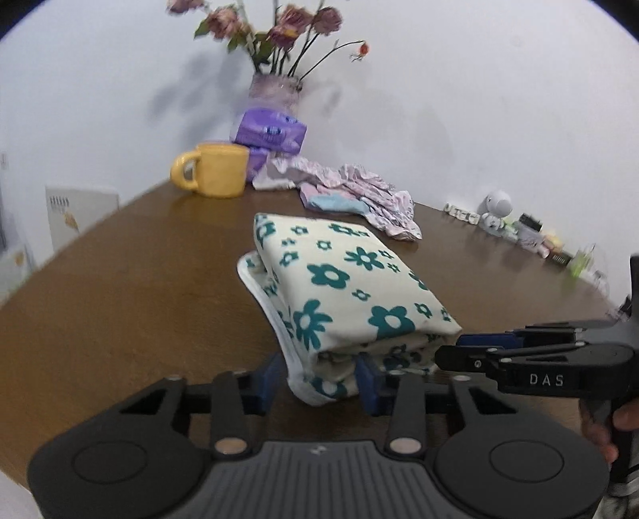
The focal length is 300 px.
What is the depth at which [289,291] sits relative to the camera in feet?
0.616

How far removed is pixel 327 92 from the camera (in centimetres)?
65.2

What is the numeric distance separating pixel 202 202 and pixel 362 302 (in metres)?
0.355

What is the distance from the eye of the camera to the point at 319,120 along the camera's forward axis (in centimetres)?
69.6

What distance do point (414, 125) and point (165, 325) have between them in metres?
0.773

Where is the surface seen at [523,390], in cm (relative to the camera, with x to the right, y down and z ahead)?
(11.2, 5.6, 12.8)

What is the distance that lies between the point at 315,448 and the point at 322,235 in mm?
196

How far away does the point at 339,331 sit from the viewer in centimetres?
15.8

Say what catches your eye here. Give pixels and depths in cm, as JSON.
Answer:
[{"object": "wooden table", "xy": [132, 260], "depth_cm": 26.6}, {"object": "folded floral cloth", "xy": [352, 288], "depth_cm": 19.0}]

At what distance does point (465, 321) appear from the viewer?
1.037ft

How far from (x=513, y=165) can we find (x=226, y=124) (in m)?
0.859

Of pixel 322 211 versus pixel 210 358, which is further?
pixel 322 211

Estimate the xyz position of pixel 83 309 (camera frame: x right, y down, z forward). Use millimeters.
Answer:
(-200, 17, 193)

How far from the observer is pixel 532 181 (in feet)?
2.404

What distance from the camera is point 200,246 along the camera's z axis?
31.7 centimetres

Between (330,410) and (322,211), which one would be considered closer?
(330,410)

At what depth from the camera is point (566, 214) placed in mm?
774

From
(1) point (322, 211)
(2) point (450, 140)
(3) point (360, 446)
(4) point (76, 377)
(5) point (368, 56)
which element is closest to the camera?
(3) point (360, 446)
